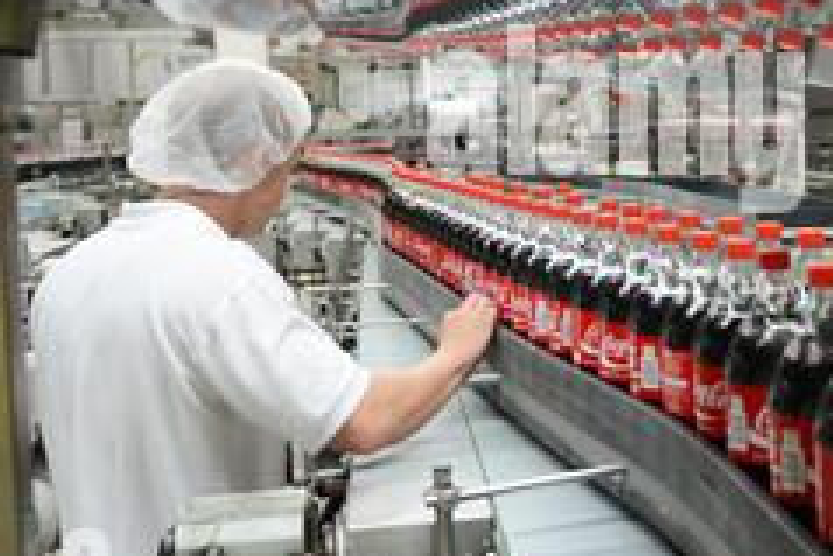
1. How far from the camera would you say the metal guide rail at 677,487 is?
Roughly 1.97m.
2. Range to the factory worker in white uniform at 204,340?
Roughly 2.25m.
3. How far is pixel 243,180 from where the picture was taken?
Roughly 2.46m.
4. what is distance of the worker's white hairnet at 218,127 to the camera
Roughly 2.42m.
5. the depth at pixel 197,309?
Roughly 2.25m.
